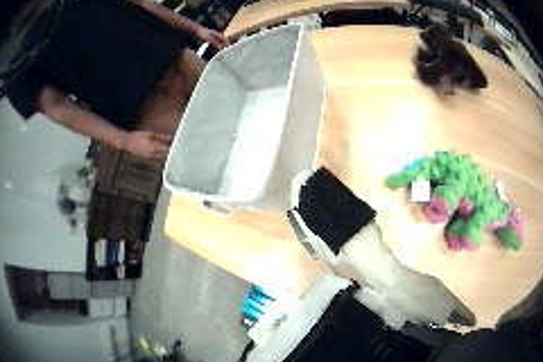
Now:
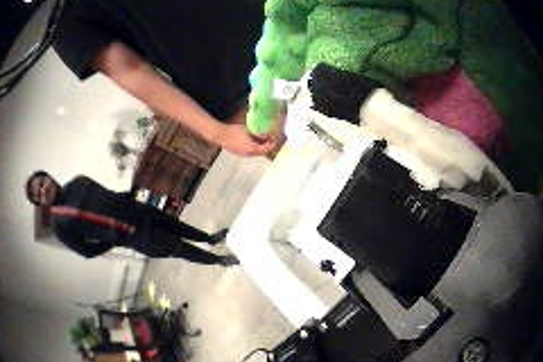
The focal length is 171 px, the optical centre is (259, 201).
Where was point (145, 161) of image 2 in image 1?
[94, 211]
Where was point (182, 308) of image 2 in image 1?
[176, 348]
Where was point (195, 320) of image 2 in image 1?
[193, 355]
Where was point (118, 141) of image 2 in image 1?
[65, 197]
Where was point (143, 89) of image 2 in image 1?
[71, 115]
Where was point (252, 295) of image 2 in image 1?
[233, 304]
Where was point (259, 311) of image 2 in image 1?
hidden
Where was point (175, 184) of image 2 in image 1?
[128, 225]
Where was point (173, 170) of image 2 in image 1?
[122, 213]
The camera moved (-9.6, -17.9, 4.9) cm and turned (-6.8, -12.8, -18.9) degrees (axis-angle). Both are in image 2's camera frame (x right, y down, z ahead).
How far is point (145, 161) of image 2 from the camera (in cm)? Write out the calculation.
In image 1: (94, 211)
Lens distortion: too large to triangulate
Depth by eye: about 182.1 cm
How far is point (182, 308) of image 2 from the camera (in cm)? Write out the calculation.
In image 1: (176, 348)
Lens distortion: too large to triangulate
Depth by eye: about 187.0 cm
